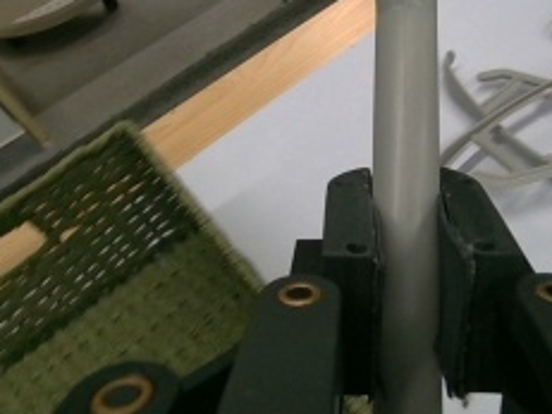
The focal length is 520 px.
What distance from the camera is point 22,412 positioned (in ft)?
1.229

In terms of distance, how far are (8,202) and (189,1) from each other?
62.40 inches

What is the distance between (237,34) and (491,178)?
1.335 m

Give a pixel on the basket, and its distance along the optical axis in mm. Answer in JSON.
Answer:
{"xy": [20, 362], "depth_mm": 397}

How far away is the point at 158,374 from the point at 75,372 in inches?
13.82

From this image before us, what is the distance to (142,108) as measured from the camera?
4.923 ft

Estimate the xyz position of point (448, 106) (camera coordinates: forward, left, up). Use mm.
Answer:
(439, -152, 89)

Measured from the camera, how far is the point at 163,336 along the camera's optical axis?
378 mm

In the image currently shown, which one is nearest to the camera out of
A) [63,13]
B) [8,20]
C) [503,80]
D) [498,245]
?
[498,245]

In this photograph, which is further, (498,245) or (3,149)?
(3,149)

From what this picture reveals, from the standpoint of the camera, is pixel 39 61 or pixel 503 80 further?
pixel 39 61

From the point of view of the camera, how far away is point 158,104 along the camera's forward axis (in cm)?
149.1

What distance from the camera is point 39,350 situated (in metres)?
0.399

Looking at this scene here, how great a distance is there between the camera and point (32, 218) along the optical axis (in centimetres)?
35.0

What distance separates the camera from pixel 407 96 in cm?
9.6

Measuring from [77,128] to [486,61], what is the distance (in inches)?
51.03

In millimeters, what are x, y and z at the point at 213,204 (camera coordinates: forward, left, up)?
(444, 49, 2)

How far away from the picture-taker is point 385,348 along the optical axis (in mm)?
92
